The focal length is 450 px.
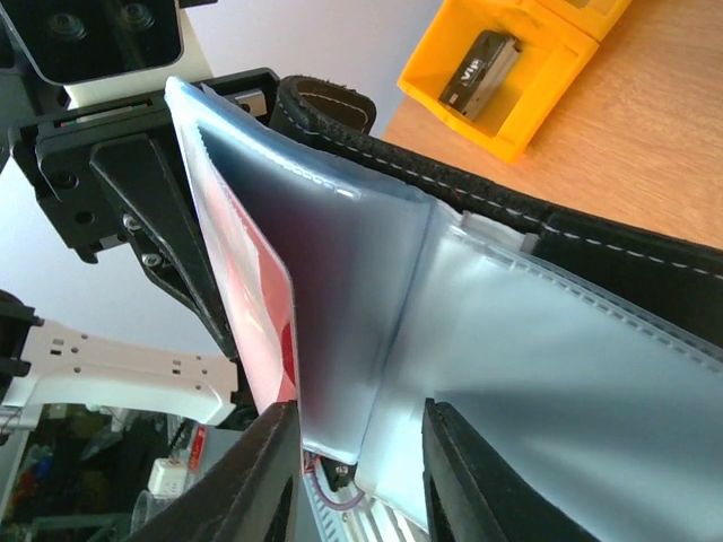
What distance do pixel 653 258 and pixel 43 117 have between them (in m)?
0.18

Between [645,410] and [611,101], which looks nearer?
[645,410]

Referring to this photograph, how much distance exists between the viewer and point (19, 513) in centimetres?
313.0

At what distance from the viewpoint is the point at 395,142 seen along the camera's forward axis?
2.054 ft

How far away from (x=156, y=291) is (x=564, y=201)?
25.07 inches

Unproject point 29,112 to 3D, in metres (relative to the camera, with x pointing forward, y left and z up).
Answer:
(0.198, 0.148, 0.070)

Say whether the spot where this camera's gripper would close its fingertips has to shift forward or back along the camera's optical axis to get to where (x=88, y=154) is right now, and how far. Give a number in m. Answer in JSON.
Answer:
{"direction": "forward", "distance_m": 0.052}

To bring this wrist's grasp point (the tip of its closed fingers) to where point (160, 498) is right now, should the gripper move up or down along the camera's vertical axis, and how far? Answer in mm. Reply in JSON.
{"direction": "down", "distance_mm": 402}

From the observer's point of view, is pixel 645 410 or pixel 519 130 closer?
pixel 645 410

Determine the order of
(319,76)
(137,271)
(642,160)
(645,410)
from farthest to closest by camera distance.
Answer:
(137,271) > (319,76) > (642,160) > (645,410)

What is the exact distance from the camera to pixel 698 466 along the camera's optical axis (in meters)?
0.07

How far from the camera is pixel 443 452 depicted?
7.3 centimetres

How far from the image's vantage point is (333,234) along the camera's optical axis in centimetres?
8.5

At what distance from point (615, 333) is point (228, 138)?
79 mm

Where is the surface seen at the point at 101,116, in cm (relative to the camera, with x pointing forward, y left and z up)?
(15.1, 8.8, 5.2)

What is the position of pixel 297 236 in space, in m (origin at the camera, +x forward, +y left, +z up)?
(0.089, 0.012, 0.006)

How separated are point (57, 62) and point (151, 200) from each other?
45 millimetres

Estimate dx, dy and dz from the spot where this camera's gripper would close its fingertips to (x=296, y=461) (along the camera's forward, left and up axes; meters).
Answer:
(-0.002, 0.014, -0.007)

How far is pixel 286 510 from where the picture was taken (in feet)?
0.27

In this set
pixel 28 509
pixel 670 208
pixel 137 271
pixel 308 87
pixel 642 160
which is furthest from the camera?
pixel 28 509

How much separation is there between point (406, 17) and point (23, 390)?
2.136 ft

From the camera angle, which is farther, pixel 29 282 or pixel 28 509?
pixel 28 509

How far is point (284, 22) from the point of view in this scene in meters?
0.60

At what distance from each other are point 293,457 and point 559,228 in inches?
2.65

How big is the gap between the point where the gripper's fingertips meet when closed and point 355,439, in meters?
0.03

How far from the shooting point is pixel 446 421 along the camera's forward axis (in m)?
0.08

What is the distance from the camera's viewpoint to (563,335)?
0.08 m
